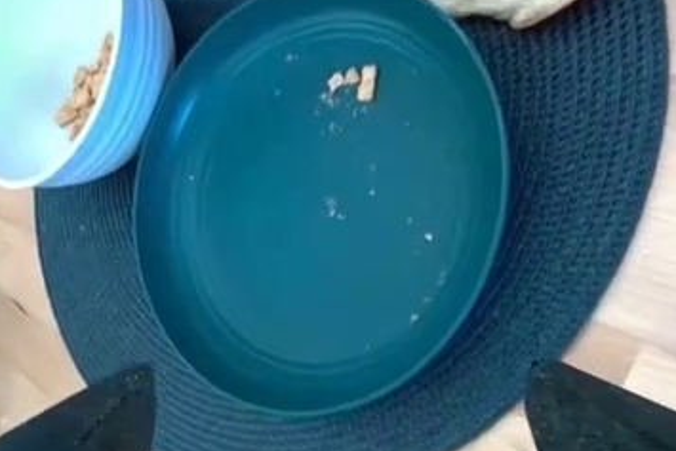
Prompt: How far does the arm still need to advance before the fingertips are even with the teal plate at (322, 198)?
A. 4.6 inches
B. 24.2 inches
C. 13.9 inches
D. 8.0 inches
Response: D. 8.0 inches

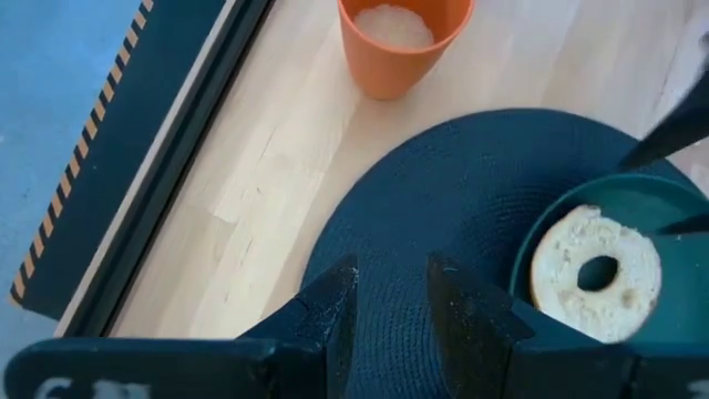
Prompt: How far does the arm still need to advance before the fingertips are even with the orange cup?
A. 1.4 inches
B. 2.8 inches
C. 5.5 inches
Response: C. 5.5 inches

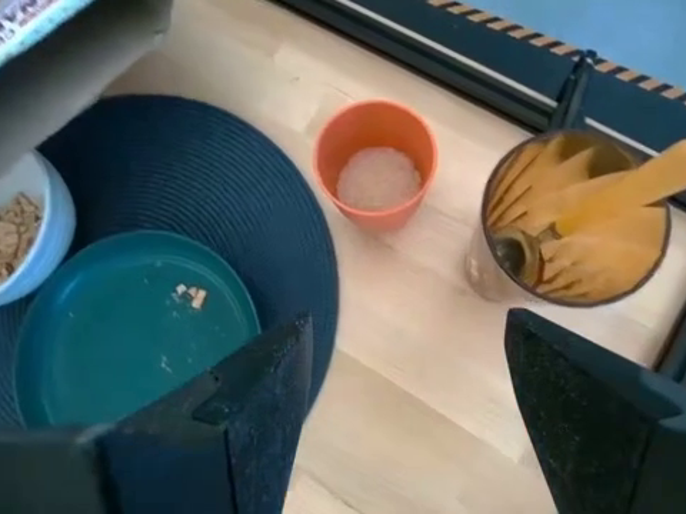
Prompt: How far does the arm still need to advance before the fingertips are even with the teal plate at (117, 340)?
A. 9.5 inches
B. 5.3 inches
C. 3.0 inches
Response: A. 9.5 inches

